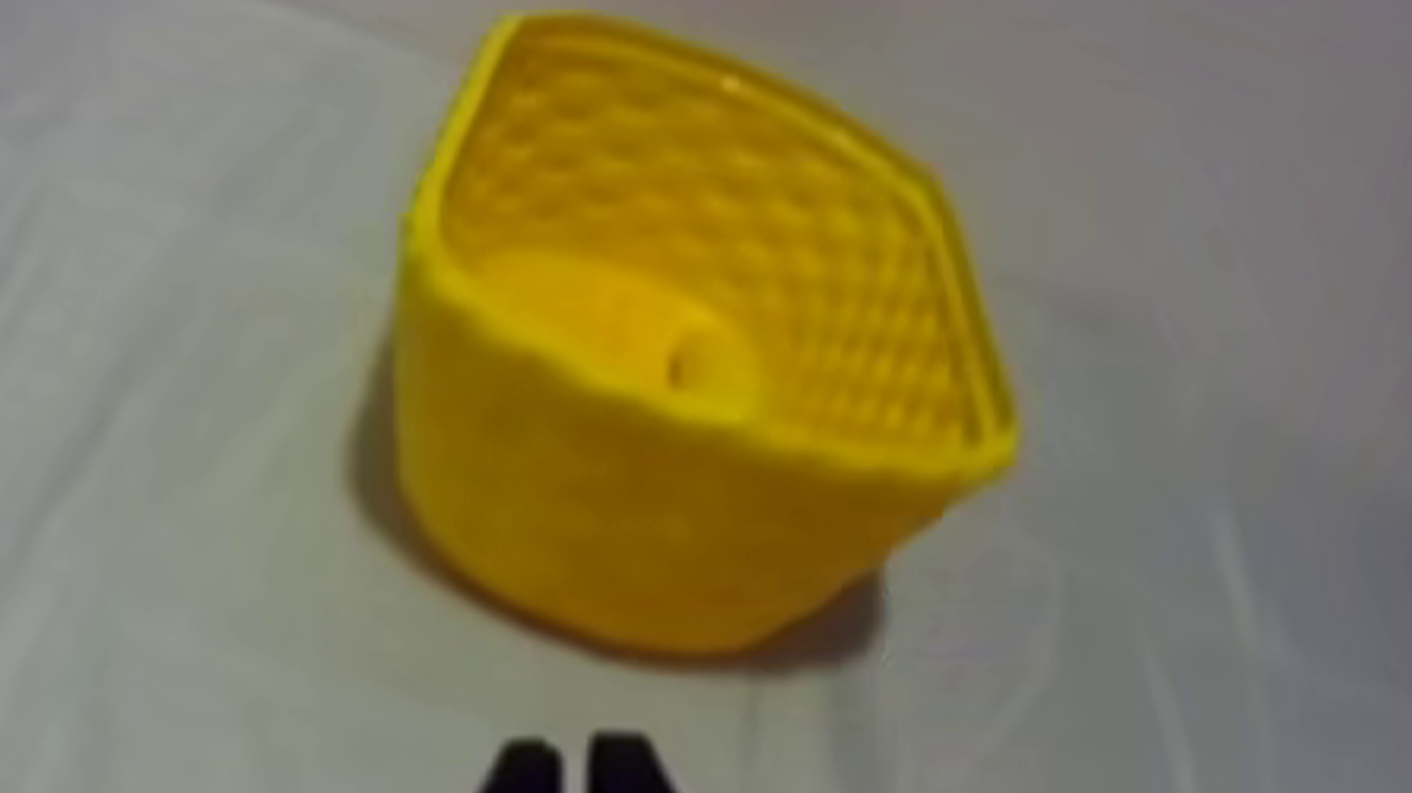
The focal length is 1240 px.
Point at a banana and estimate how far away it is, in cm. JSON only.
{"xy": [617, 321], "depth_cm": 46.7}
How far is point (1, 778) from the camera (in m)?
0.27
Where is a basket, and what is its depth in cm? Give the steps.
Position in the image: (683, 531)
Edges: (401, 238), (981, 487)
Size in the image = sqrt((981 - 401)^2 + (487 - 238)^2) = 631 px
Physical size: about 16.0 cm
Distance from the camera = focal length * physical size / size in the image = 1240 * 16.0 / 631 = 31.4 cm
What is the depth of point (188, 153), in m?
0.45
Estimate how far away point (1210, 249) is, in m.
0.60
